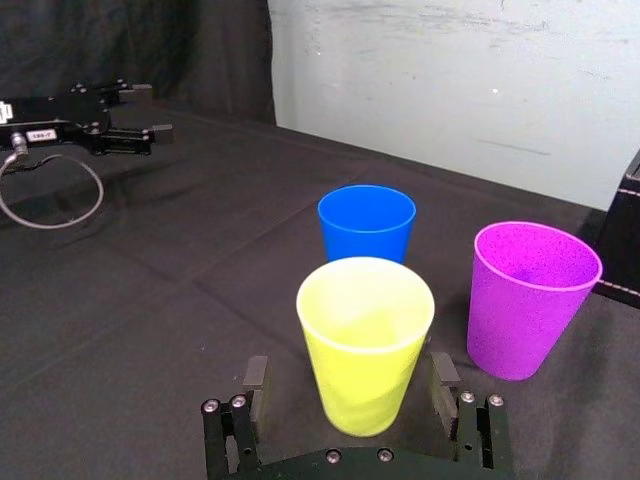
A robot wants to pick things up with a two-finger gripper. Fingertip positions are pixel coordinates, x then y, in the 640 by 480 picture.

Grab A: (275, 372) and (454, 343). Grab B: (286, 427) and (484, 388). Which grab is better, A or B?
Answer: A

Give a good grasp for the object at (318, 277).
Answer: [[281, 336], [447, 348]]

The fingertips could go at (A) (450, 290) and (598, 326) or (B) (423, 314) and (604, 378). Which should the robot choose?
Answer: A

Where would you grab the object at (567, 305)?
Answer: [[449, 270], [605, 320]]

